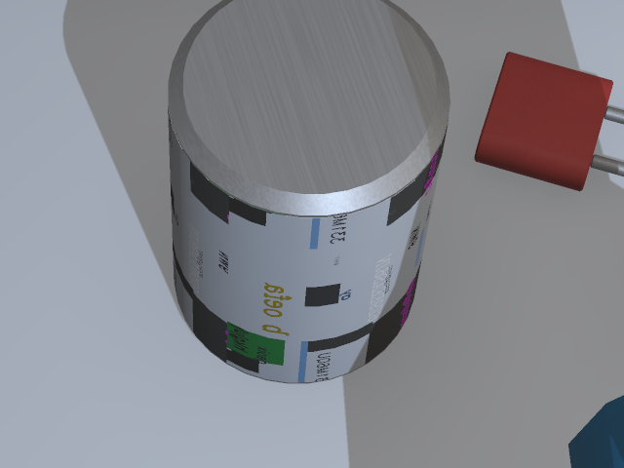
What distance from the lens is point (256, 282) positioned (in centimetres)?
54.6

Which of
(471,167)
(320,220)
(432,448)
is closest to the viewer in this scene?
(320,220)

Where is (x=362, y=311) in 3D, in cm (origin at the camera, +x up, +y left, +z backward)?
(-2.2, -1.4, -56.6)

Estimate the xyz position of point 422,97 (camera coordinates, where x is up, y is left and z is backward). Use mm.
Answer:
(36, -29, -523)

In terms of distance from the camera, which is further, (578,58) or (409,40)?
(578,58)

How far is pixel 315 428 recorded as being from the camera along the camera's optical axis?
0.60 m

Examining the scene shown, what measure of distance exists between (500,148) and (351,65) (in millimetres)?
117

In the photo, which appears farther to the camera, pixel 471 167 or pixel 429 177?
pixel 471 167

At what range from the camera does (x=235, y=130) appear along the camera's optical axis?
1.692 ft

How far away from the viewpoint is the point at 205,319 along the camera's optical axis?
587mm

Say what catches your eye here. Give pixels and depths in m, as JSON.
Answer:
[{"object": "plug", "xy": [547, 122], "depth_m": 0.635}]

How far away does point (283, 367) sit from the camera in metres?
0.59

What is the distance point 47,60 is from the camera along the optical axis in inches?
25.77

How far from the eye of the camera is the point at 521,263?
62.6 centimetres

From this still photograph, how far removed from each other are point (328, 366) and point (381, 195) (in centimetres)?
9.3

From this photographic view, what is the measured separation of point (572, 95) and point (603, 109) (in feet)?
0.04

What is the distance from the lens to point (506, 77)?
2.109 feet

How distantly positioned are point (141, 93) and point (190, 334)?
3.47 inches
